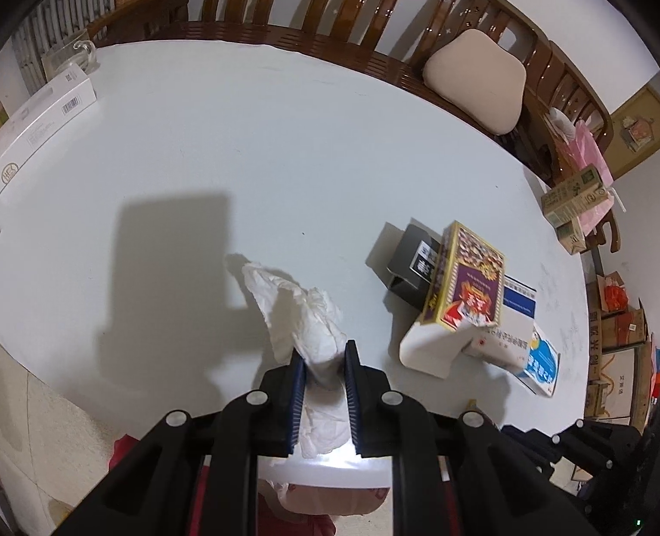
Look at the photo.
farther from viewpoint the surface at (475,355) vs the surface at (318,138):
the surface at (318,138)
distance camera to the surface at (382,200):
22.9 cm
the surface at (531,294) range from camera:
20.0 cm
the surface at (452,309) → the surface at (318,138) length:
19.2 cm
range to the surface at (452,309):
15.7 cm
